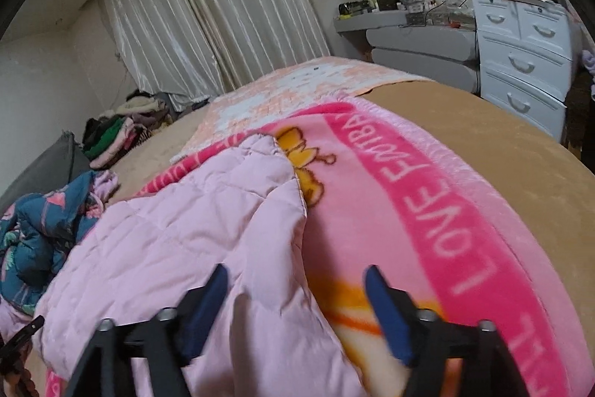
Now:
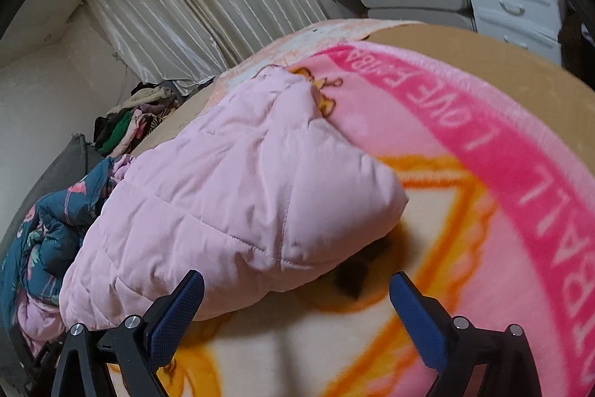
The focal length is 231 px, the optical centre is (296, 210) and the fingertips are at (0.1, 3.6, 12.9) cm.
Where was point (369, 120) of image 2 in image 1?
[357, 229]
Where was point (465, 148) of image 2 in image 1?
[454, 290]
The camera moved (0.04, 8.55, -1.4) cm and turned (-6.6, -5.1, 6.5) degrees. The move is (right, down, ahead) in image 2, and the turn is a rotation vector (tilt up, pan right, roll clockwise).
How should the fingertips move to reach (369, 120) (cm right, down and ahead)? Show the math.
Match in image 1: (357, 229)
Lens distortion: too large to triangulate
Estimated depth ≈ 23.5 cm
Right of the camera ≈ 8.1 cm
Down from the camera ≈ -10.0 cm
From the fingertips = (right, down, depth) - fingertips = (8.1, -10.0, 23.5) - (0.1, 3.6, 12.9) = (8.0, -13.6, 10.6) cm
Would closing now pinch that exact spot? no
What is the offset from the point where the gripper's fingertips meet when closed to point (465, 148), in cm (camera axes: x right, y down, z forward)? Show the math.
Match in image 1: (454, 290)
Lens distortion: too large to triangulate
Estimated depth ≈ 15.2 cm
Right of the camera ≈ 14.4 cm
Down from the camera ≈ -5.3 cm
From the fingertips = (right, down, depth) - fingertips = (14.4, -5.3, 15.2) - (0.1, 3.6, 12.9) = (14.3, -8.9, 2.3) cm
Would closing now pinch that exact spot? no
